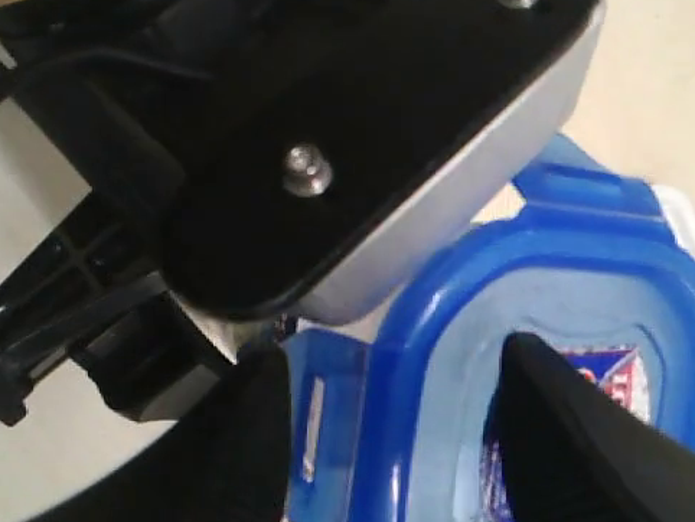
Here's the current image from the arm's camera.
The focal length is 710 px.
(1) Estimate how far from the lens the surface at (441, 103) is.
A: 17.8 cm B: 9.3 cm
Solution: B: 9.3 cm
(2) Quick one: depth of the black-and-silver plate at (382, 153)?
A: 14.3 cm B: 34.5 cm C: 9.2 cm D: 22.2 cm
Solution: C: 9.2 cm
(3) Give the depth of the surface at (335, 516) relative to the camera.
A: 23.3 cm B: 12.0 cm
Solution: B: 12.0 cm
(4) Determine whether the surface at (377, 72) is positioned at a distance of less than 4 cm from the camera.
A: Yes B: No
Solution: B: No
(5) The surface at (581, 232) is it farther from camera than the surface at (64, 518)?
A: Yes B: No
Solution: A: Yes
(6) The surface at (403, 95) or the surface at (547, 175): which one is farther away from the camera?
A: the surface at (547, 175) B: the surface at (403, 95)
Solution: A: the surface at (547, 175)
